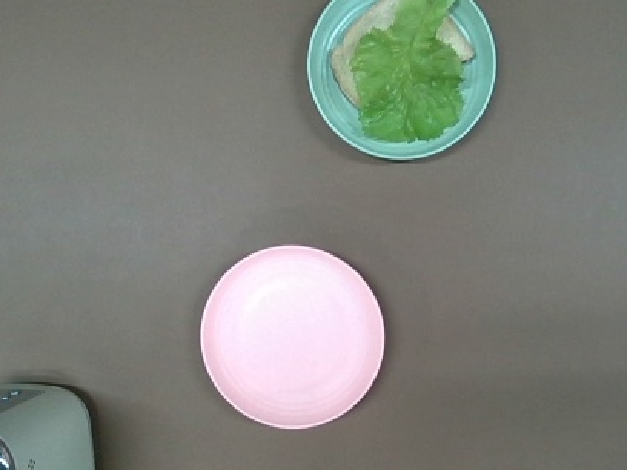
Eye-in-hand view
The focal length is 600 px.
[INFO] the pink plate camera distance: 66 centimetres
[INFO] breadth of the pink plate: 20 centimetres
